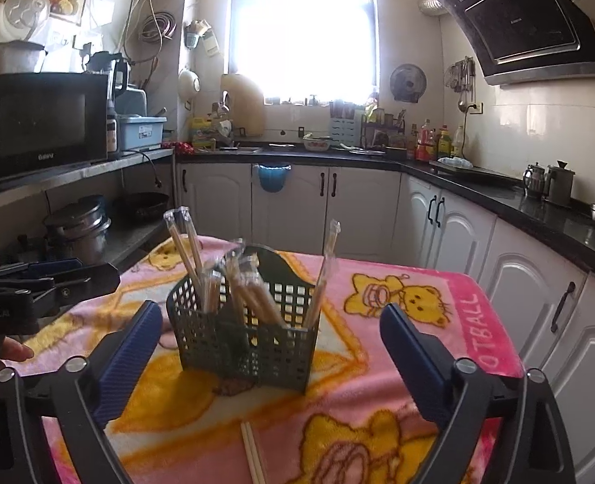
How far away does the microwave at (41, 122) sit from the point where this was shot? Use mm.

434 mm

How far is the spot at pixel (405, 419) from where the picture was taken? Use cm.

27.2 cm

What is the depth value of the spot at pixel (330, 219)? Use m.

1.578 m

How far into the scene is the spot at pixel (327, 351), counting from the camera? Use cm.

39.8 cm

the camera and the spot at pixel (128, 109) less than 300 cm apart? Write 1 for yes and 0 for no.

1

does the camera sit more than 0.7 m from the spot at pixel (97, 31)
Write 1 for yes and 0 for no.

1

